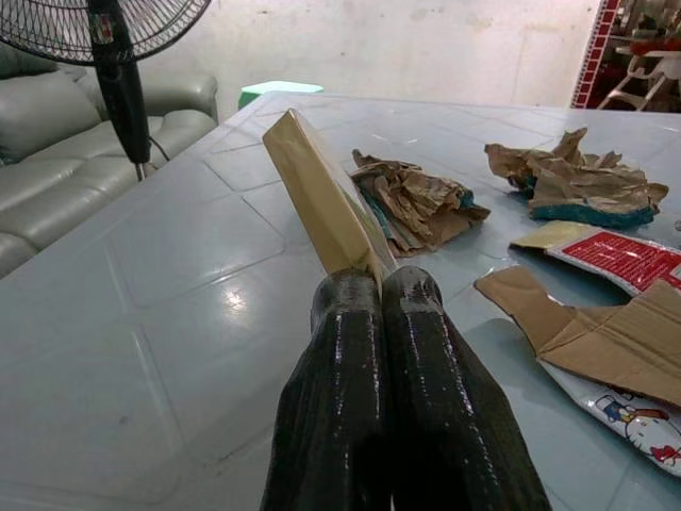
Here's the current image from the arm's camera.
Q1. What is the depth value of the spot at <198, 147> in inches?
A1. 19 in.

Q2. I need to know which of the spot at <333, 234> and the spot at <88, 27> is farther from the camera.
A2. The spot at <88, 27>.

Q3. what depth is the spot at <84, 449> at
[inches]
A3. 7 in.

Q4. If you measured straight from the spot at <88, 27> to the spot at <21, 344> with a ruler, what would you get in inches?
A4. 25 in.

